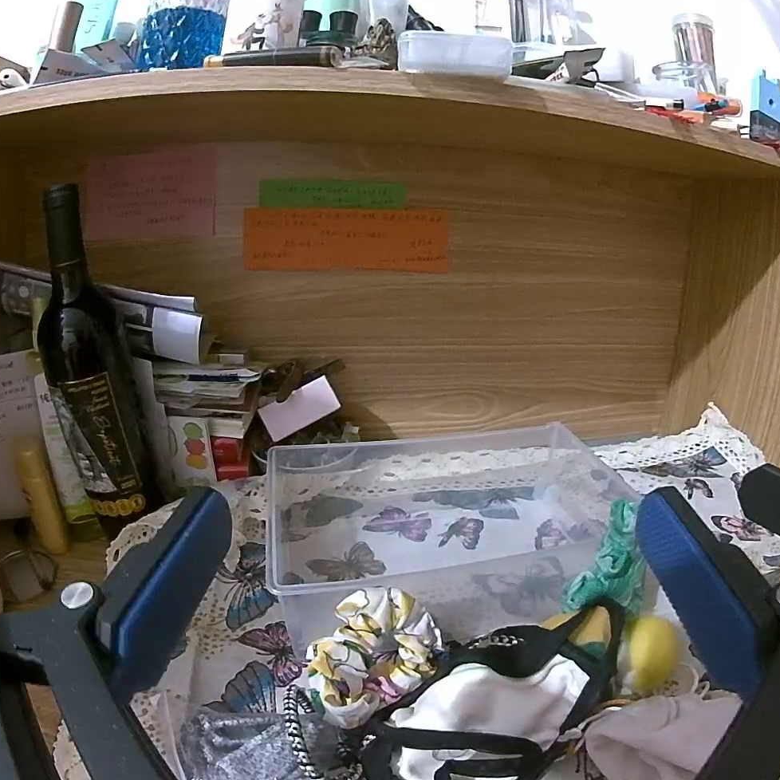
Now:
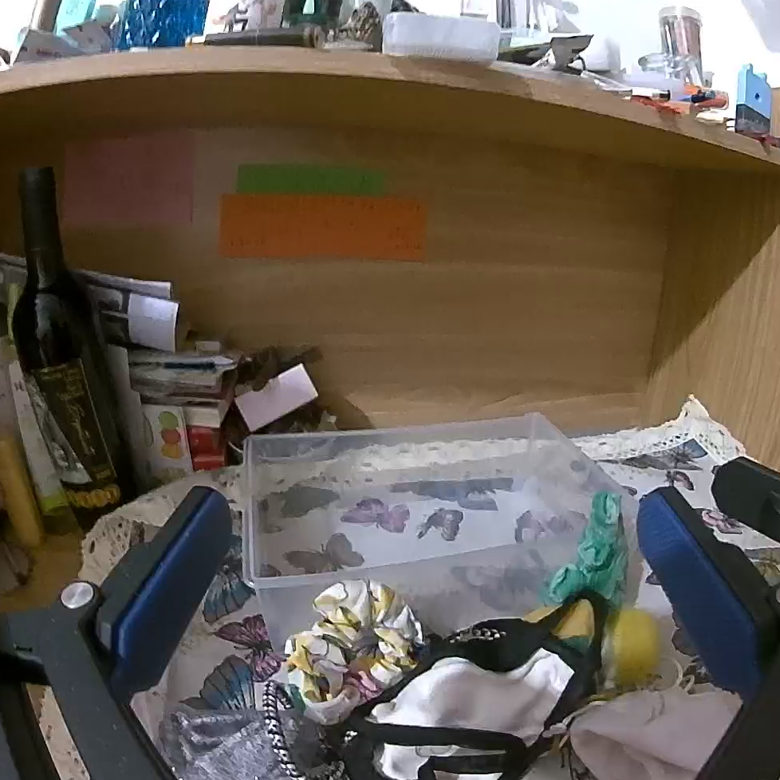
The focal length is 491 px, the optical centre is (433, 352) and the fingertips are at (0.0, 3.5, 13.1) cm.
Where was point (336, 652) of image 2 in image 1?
[356, 658]
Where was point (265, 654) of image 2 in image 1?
[287, 659]
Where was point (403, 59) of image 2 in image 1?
[420, 76]
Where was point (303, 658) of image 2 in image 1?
[324, 663]
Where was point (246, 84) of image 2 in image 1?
[265, 102]
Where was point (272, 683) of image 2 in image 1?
[293, 687]
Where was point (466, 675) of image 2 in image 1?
[483, 680]
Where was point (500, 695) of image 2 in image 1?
[517, 700]
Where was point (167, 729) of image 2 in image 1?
[188, 731]
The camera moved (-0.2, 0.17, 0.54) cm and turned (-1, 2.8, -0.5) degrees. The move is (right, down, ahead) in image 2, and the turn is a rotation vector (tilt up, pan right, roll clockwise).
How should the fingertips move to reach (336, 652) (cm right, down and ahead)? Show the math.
Same point in image 1: (356, 658)
Lens distortion: too large to triangulate
Depth ≈ 20.4 cm
Right of the camera ≈ -4.7 cm
Down from the camera ≈ 14.7 cm
From the fingertips = (right, down, depth) - fingertips = (-4.7, 14.7, 20.4) - (0.0, 3.5, 13.1) = (-4.7, 11.2, 7.3) cm
Would the fingertips close on that exact spot? no
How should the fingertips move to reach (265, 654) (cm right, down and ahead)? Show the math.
Same point in image 1: (287, 659)
Lens distortion: too large to triangulate
Depth ≈ 24.0 cm
Right of the camera ≈ -10.0 cm
Down from the camera ≈ 18.0 cm
From the fingertips = (right, down, depth) - fingertips = (-10.0, 18.0, 24.0) - (0.0, 3.5, 13.1) = (-10.0, 14.5, 10.9) cm
Would the fingertips close on that exact spot? no
